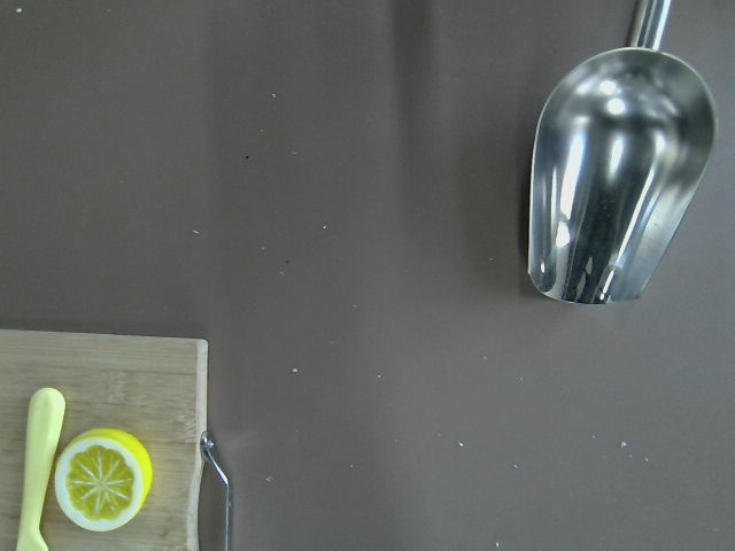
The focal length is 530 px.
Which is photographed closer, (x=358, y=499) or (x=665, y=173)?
(x=665, y=173)

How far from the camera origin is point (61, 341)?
34.1 centimetres

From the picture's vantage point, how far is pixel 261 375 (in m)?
0.35

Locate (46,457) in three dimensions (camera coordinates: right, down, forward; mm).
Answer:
(-204, 116, 335)

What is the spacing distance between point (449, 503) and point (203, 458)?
162 millimetres

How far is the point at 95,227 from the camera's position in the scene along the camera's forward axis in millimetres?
355

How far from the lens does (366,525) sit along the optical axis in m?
0.35

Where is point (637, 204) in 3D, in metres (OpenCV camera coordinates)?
(0.157, -0.040, 0.310)

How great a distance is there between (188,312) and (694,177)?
0.32 m

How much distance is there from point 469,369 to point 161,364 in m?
0.20

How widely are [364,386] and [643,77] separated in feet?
0.81

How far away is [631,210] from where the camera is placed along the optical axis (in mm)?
311

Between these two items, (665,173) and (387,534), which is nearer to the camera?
(665,173)

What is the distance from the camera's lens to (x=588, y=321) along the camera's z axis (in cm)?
33.9

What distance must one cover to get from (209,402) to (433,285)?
16.7 cm

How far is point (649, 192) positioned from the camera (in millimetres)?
308

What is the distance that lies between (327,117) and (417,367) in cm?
17.3

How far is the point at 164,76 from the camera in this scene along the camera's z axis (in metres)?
0.35

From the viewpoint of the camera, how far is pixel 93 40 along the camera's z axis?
1.153 feet

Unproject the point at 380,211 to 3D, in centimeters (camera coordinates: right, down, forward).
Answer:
(0.8, -4.0, 34.4)
